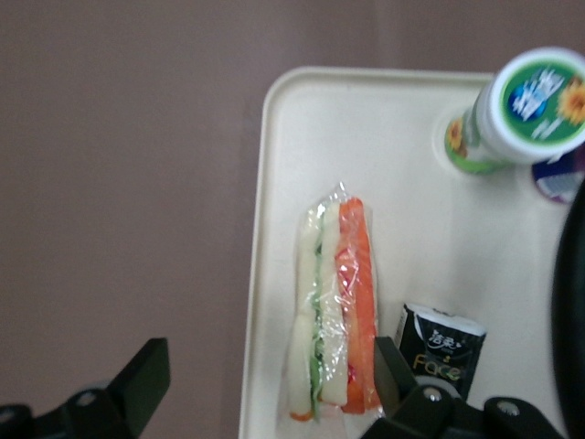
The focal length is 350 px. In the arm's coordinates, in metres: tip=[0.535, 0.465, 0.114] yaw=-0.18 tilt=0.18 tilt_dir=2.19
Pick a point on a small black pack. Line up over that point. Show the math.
Small black pack: at (441, 346)
Where the gripper would land: (293, 308)
Offset right in the image ≈ 0.092 m
Offset up in the image ≈ -0.033 m
Image right, in the arm's axes = (cos(yaw), sin(yaw)) = (cos(-0.18), sin(-0.18)) = (0.984, -0.179)
Image up, in the arm's axes = (-sin(yaw), cos(yaw)) = (0.179, 0.984)
Move = offset right × image right + offset up × image up = 0.092 × (0.984, -0.179) + (-0.033) × (0.179, 0.984) = (0.085, -0.049) m
Target = tip + move = (0.535, 0.465) + (0.085, -0.049) = (0.620, 0.416) m
Length of the move = √(0.085² + (-0.049)²) = 0.098 m
Already lined up (within 0.02 m)? 0.098 ≥ 0.02, so no
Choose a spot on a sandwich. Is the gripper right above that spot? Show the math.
Sandwich: at (334, 303)
Where the gripper would land: (293, 308)
Offset right in the image ≈ 0.024 m
Offset up in the image ≈ 0.003 m
Image right, in the arm's axes = (cos(yaw), sin(yaw)) = (cos(-0.18), sin(-0.18)) = (0.984, -0.179)
Image up, in the arm's axes = (-sin(yaw), cos(yaw)) = (0.179, 0.984)
Move = offset right × image right + offset up × image up = 0.024 × (0.984, -0.179) + 0.003 × (0.179, 0.984) = (0.024, -0.001) m
Target = tip + move = (0.535, 0.465) + (0.024, -0.001) = (0.559, 0.464) m
Length of the move = √(0.024² + (-0.001)²) = 0.024 m
Lined up (within 0.02 m)? 0.024 ≥ 0.02, so no
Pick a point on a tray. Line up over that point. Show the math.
Tray: at (402, 220)
Where the gripper would land: (293, 308)
Offset right in the image ≈ 0.074 m
Offset up in the image ≈ 0.050 m
Image right, in the arm's axes = (cos(yaw), sin(yaw)) = (cos(-0.18), sin(-0.18)) = (0.984, -0.179)
Image up, in the arm's axes = (-sin(yaw), cos(yaw)) = (0.179, 0.984)
Move = offset right × image right + offset up × image up = 0.074 × (0.984, -0.179) + 0.050 × (0.179, 0.984) = (0.082, 0.036) m
Target = tip + move = (0.535, 0.465) + (0.082, 0.036) = (0.617, 0.501) m
Length of the move = √(0.082² + 0.036²) = 0.090 m
Already lined up (within 0.02 m)? 0.090 ≥ 0.02, so no
